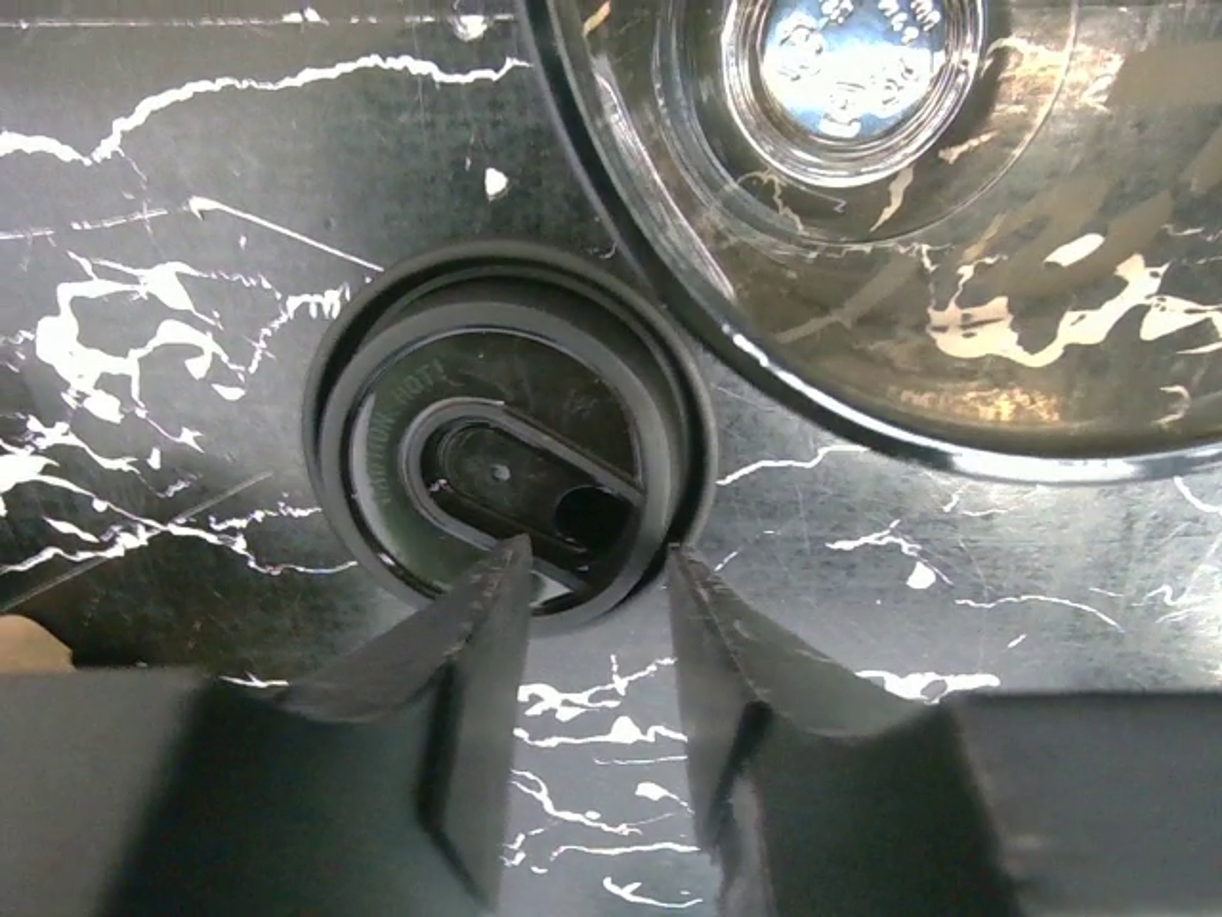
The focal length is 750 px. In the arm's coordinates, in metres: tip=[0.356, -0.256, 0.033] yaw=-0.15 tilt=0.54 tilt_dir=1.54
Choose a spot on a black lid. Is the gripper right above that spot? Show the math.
Black lid: pixel (499, 392)
Going straight down, the gripper lands at: (609, 533)
Error right in the picture ≈ -0.023 m
Error up in the picture ≈ 0.031 m
Picture right, in the arm's axes = (cos(yaw), sin(yaw)) = (cos(-0.15), sin(-0.15)) = (0.989, -0.149)
Picture up, in the arm's axes = (-sin(yaw), cos(yaw)) = (0.149, 0.989)
Move = error right × picture right + error up × picture up = -0.023 × (0.989, -0.149) + 0.031 × (0.149, 0.989) = (-0.018, 0.034) m
Goal = tip + move = (0.356, -0.256) + (-0.018, 0.034) = (0.338, -0.222) m
Distance to move = √((-0.018)² + 0.034²) = 0.038 m
Lined up (within 0.02 m)? 0.038 ≥ 0.02, so no
